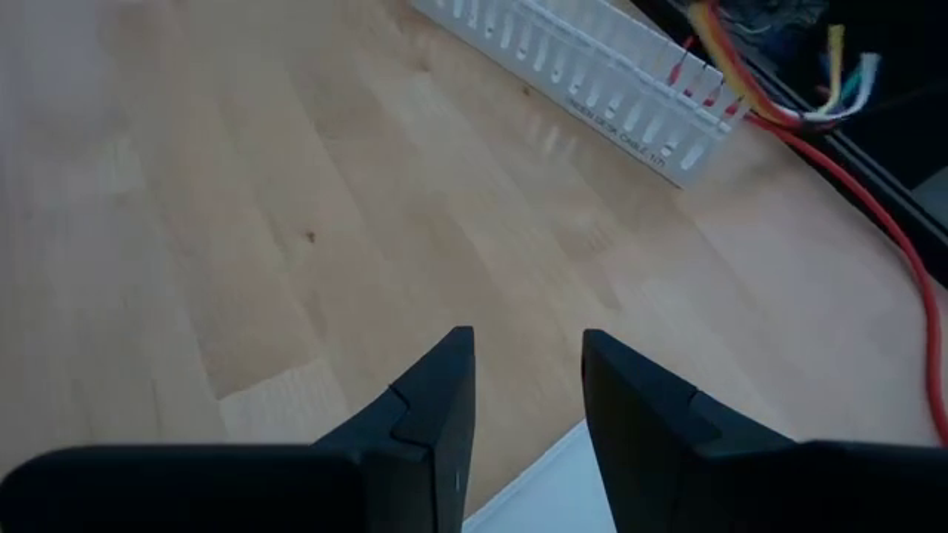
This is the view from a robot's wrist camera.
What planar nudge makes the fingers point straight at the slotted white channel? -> right: 8.7 centimetres; up: 5.4 centimetres
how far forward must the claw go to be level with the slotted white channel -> 21.5 centimetres
